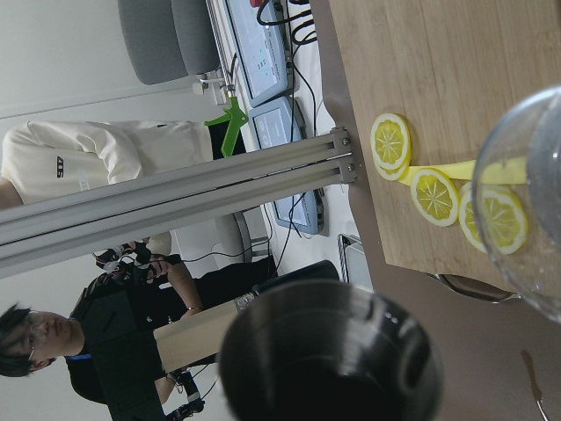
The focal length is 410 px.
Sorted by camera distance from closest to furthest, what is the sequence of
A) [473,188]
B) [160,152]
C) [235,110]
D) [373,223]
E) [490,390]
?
[473,188] → [490,390] → [373,223] → [235,110] → [160,152]

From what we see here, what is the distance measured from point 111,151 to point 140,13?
1.043 metres

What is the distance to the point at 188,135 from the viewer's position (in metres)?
1.334

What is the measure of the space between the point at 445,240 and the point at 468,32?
7.26 inches

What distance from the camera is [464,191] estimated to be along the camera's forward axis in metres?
0.348

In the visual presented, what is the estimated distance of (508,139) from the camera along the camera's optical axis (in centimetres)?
13.2

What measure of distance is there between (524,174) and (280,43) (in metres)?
0.736

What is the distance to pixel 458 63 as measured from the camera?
32.6cm

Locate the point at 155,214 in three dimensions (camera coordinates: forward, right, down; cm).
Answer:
(43.0, -13.2, 0.5)

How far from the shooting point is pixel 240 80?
3.556ft

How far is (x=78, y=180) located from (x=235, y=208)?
1019 mm

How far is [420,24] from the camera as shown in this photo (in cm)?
34.9

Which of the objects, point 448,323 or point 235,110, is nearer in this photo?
point 448,323

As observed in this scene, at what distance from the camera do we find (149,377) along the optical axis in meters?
1.046

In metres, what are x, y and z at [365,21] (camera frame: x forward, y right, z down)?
(0.412, 0.085, -0.190)

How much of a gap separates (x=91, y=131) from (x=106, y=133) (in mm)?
50

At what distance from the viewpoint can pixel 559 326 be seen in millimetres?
326

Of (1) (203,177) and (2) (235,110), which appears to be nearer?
(1) (203,177)

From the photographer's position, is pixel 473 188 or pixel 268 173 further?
pixel 268 173

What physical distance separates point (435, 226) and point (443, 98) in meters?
0.122

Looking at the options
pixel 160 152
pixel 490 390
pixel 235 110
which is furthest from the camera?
pixel 160 152

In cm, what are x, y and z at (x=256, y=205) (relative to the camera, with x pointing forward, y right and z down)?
(47.7, -2.8, -0.6)

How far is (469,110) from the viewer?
328 millimetres
